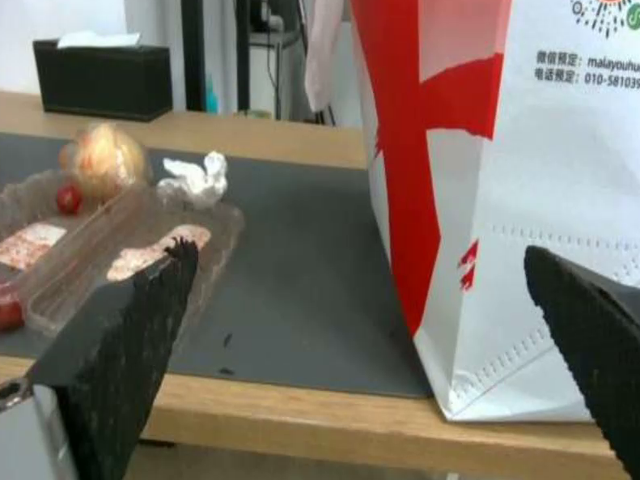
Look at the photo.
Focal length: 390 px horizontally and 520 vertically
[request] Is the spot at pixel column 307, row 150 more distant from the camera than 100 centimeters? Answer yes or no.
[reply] No.
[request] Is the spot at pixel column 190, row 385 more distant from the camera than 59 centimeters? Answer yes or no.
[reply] No.
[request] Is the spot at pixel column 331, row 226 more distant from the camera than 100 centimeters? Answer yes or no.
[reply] No.
